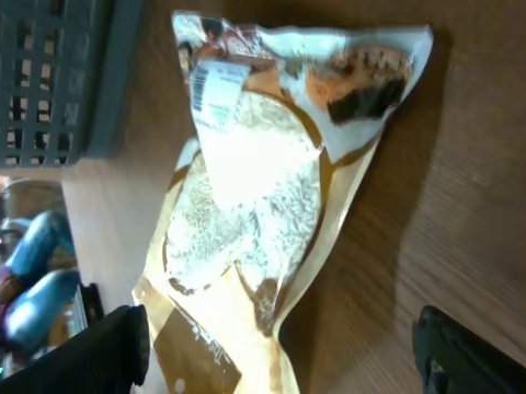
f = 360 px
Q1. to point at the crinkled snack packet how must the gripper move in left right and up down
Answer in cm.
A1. right: 1.1; up: 4.8

